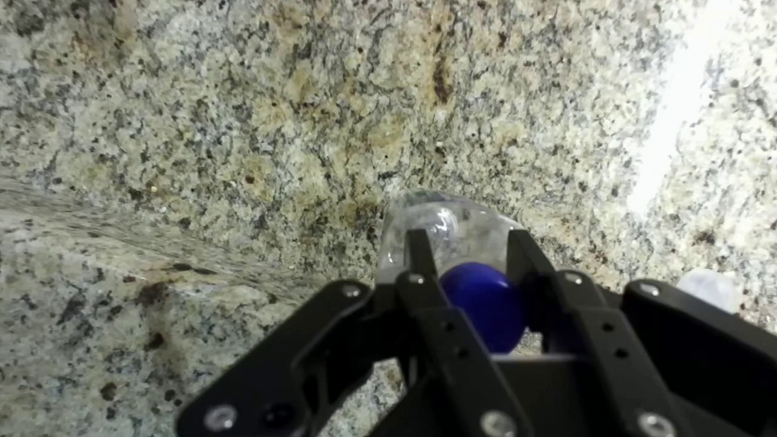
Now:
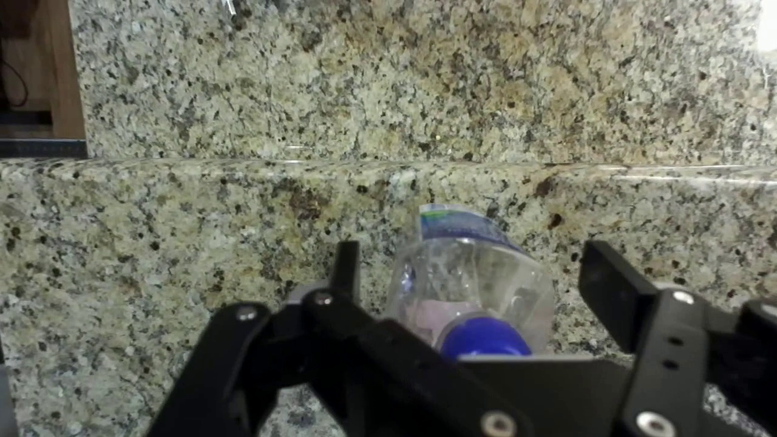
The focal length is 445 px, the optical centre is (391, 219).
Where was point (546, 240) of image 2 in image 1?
[138, 363]
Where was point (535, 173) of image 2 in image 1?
[146, 273]
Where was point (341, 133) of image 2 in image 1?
[37, 144]
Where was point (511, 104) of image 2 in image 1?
[249, 179]
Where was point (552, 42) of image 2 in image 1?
[312, 127]
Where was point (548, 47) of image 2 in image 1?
[306, 130]
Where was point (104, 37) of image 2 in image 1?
out of view
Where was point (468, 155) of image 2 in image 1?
[186, 221]
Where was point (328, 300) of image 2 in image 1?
on the gripper
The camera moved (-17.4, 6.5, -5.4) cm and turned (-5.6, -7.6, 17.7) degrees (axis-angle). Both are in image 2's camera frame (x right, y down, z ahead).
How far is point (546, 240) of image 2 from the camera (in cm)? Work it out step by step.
In image 1: (138, 363)
Lens distortion: small
Corrected for the turn = (138, 363) rotated by (5.6, 7.6, -17.7) degrees = (260, 365)
Shift in x = 260 - 546 = -286 px
Pixels from centre = 260 - 391 = -131 px
Depth = (focal length × move right - pixels from centre × move ahead) / shift = (445 × (-17.4) - (-131) × (-5.4)) / (-286) = (-7743 - 707.4) / (-286) = -8450.4 / (-286) = 29.5 cm
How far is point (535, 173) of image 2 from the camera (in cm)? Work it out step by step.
In image 1: (146, 273)
Lens distortion: small
Corrected for the turn = (146, 273) rotated by (5.6, 7.6, -17.7) degrees = (239, 286)
Shift in x = 239 - 535 = -296 px
Pixels from centre = 239 - 391 = -152 px
Depth = (focal length × move right - pixels from centre × move ahead) / shift = (445 × (-17.4) - (-152) × (-5.4)) / (-296) = (-7743 - 820.8) / (-296) = -8563.8 / (-296) = 28.9 cm
